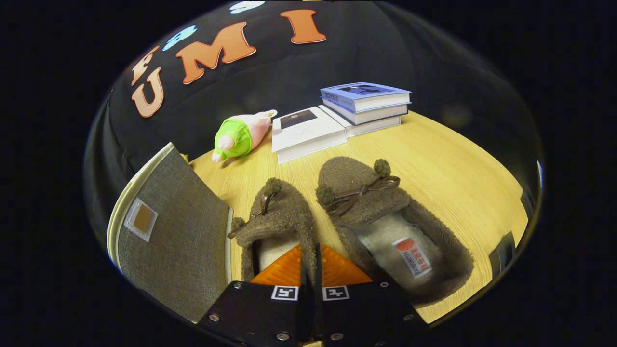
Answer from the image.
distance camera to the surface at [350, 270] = 9.0 cm.
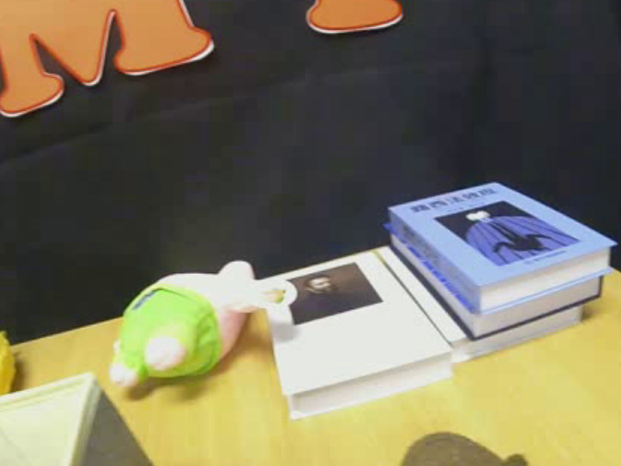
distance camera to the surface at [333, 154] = 79.7 cm.
